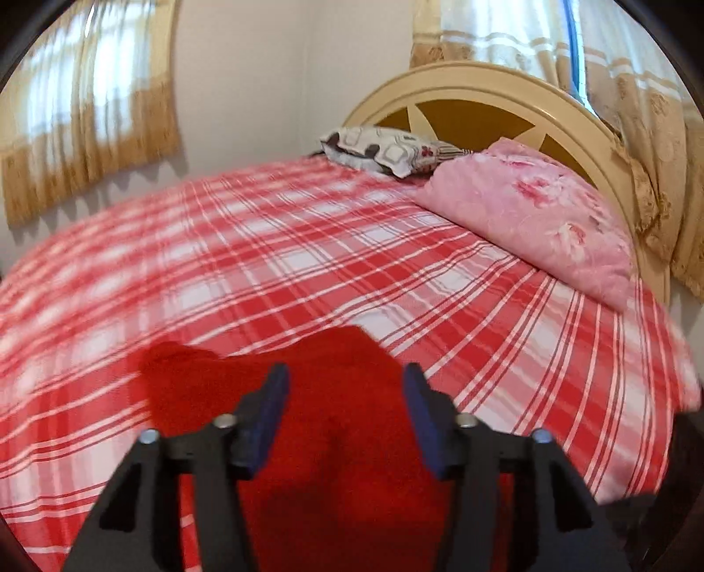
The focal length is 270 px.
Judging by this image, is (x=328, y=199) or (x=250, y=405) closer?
(x=250, y=405)

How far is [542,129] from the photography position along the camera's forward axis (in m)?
0.582

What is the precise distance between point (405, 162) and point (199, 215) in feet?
2.134

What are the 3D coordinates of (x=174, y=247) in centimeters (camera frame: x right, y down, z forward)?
(-33.9, -10.4, 45.0)

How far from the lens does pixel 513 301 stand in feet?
1.123

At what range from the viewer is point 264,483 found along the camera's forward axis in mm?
149

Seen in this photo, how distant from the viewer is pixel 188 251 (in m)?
0.432

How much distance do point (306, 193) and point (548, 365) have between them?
2.204 ft

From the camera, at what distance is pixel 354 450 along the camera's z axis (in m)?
0.175

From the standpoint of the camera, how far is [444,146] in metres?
0.831

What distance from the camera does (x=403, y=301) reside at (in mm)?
341

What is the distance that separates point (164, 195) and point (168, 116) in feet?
3.200

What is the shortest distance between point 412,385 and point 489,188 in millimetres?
600

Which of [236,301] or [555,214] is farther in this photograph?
[555,214]

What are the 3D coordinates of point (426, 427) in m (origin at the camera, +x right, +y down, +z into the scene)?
(0.029, 0.044, 0.083)

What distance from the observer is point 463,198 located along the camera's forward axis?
0.549 metres

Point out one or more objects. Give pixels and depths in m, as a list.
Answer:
- cream headboard (484,88): 0.672 m
- red knitted garment (334,422): 0.192 m
- patterned pillow (387,147): 0.827 m
- pink floral pillow (540,219): 0.430 m
- red-and-white checked bedspread (308,264): 0.399 m

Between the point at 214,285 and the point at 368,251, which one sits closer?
the point at 214,285
